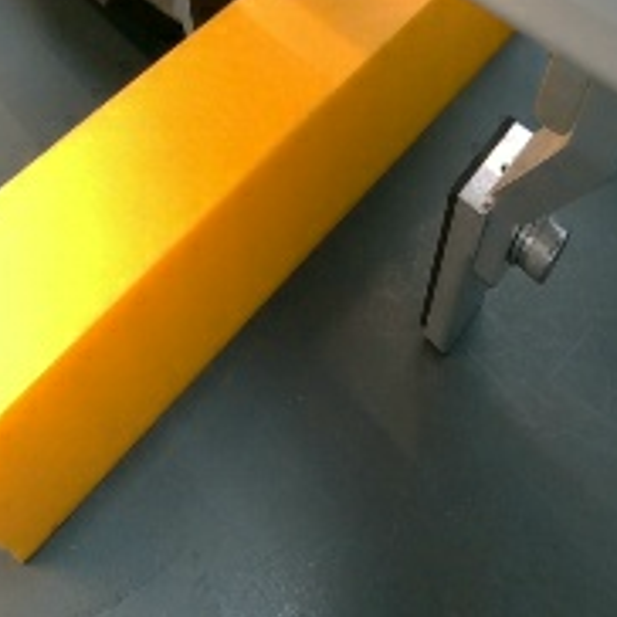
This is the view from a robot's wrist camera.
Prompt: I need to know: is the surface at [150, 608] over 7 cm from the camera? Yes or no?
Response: yes

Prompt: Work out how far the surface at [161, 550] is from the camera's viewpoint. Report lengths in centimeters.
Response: 11.6 cm or so.

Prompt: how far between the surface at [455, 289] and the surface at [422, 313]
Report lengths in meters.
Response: The distance is about 0.015 m.

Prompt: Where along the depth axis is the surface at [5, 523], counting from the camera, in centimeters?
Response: Estimated at 10.4 cm.

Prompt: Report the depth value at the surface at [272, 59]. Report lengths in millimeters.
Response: About 125 mm from the camera.

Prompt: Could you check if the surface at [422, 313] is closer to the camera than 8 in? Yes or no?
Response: yes

